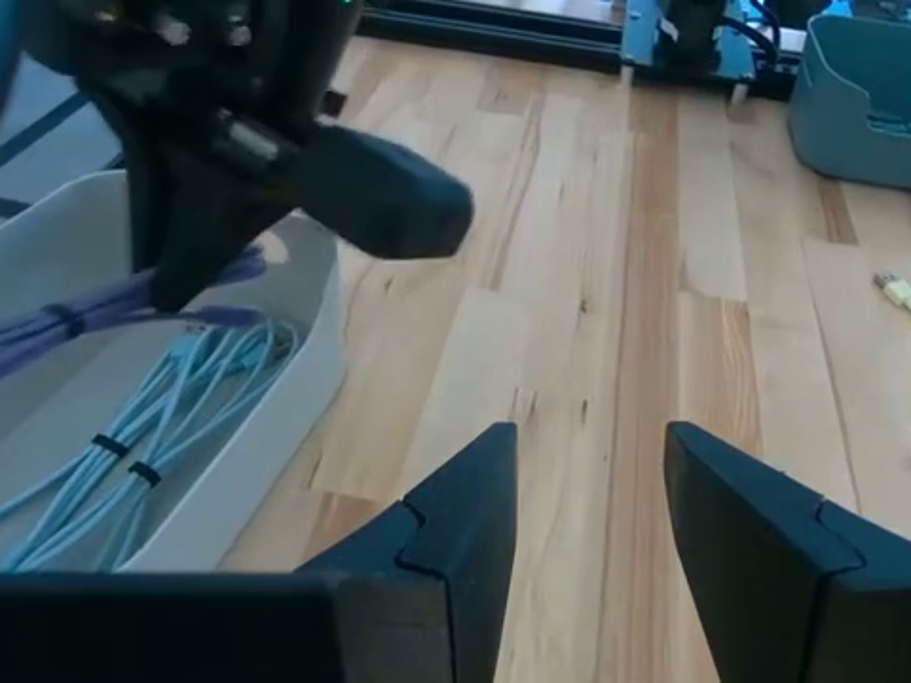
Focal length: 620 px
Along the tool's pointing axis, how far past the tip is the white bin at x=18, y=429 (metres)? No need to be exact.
~0.16 metres.
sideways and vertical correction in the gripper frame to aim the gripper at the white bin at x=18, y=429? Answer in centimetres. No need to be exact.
Left 26 centimetres and down 8 centimetres.
